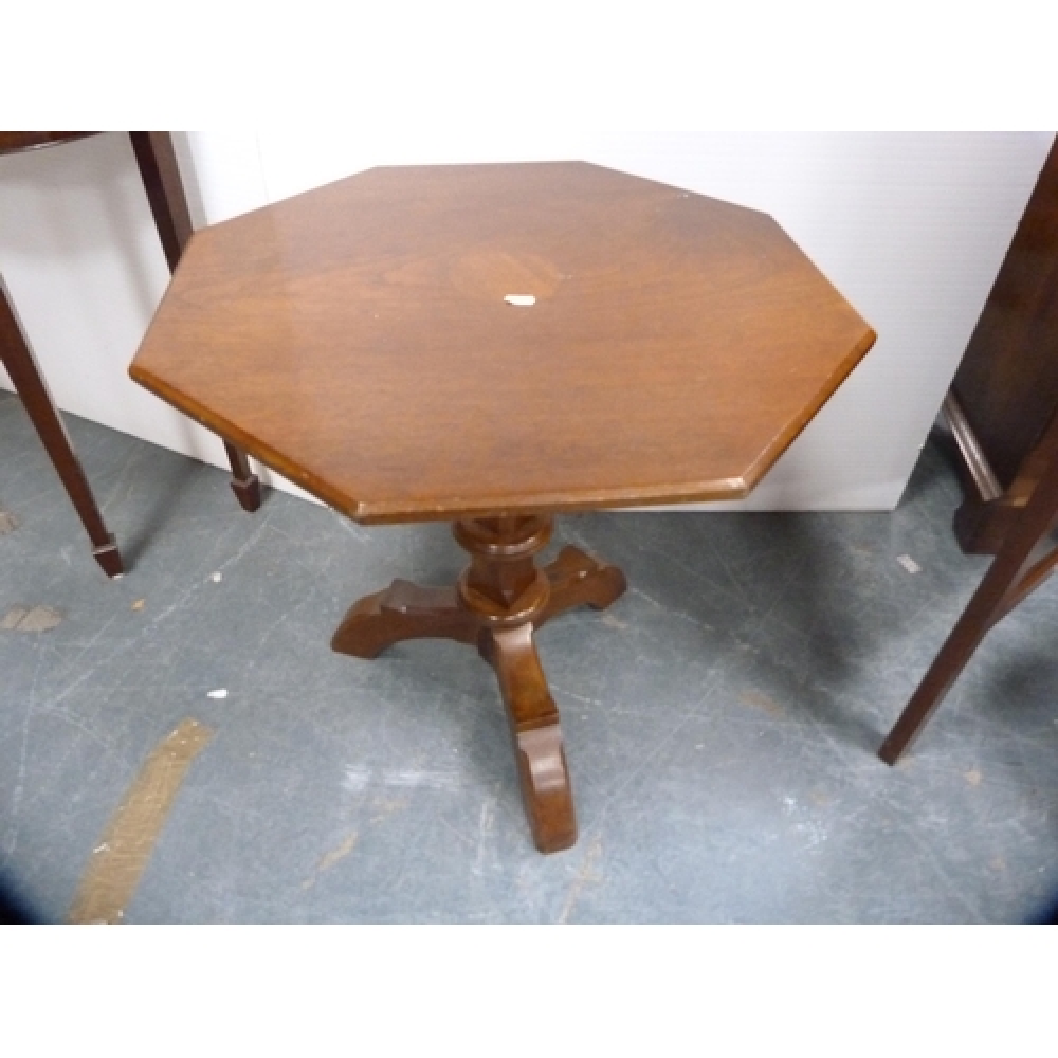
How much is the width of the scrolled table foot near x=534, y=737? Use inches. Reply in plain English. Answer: Looks like 1.6 in.
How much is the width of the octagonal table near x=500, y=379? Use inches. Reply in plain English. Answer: Looks like 19.3 in.
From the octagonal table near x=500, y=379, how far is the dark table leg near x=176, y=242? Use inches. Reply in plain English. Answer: They're about 18.4 in apart.
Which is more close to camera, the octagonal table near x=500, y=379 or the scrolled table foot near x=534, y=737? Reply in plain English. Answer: The octagonal table, by the look of it.
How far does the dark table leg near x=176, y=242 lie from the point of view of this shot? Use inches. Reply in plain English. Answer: The dark table leg near x=176, y=242 sits about 47.1 in away.
